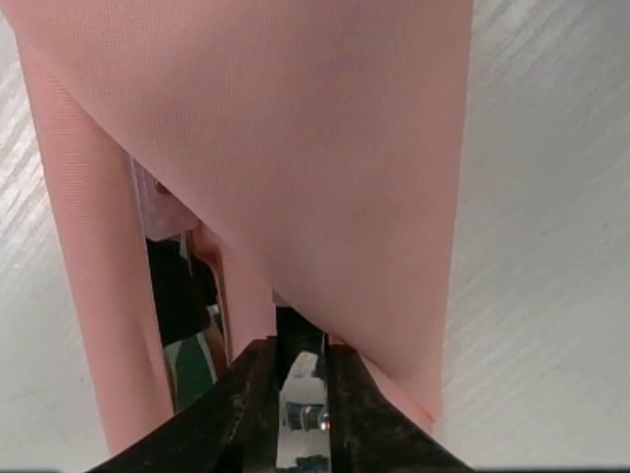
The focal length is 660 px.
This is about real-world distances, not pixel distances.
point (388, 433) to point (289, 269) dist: 2.1 in
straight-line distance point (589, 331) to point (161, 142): 4.7 in
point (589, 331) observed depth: 6.7 in
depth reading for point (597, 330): 6.7 in
